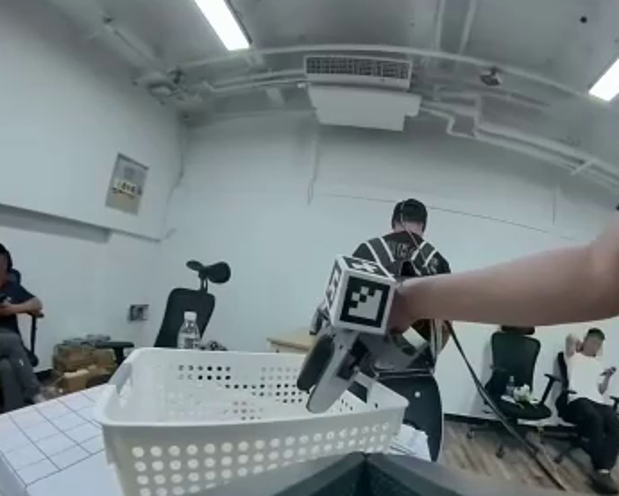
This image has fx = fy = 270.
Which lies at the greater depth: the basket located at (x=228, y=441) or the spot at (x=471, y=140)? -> the spot at (x=471, y=140)
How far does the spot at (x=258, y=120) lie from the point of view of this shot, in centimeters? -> approx. 335.6 cm
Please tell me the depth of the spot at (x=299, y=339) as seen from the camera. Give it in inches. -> approx. 75.3 in
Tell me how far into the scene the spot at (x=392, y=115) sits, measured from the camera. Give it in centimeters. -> approx. 249.5 cm
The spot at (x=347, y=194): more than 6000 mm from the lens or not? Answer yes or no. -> no
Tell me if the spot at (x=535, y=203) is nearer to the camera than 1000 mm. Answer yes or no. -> no
